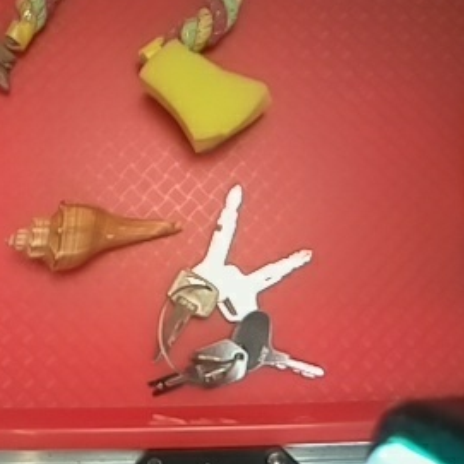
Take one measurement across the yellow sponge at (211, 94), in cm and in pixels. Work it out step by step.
Real span ≈ 5.6 cm
Opposite edges: (168, 42), (241, 131)
Span in the image = sqrt((241 - 168)^2 + (131 - 42)^2) = 115 px
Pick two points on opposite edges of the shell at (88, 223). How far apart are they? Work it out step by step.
Real span ≈ 2.5 cm
Opposite edges: (82, 204), (100, 254)
Span in the image = sqrt((100 - 82)^2 + (254 - 204)^2) = 53 px
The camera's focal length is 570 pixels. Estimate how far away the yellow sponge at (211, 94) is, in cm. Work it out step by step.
Depth = focal length * real span / span in the image = 570 * 5.6 / 115 = 27.8 cm
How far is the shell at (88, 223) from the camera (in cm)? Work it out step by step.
Depth = focal length * real span / span in the image = 570 * 2.5 / 53 = 26.9 cm
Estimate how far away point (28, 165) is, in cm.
29.6
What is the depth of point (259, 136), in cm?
29.9
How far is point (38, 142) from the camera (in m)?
0.297
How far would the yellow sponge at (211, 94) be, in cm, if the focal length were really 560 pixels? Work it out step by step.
Depth = focal length * real span / span in the image = 560 * 5.6 / 115 = 27.3 cm
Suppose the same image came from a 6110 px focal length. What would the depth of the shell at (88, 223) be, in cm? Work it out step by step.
Depth = focal length * real span / span in the image = 6110 * 2.5 / 53 = 288.2 cm
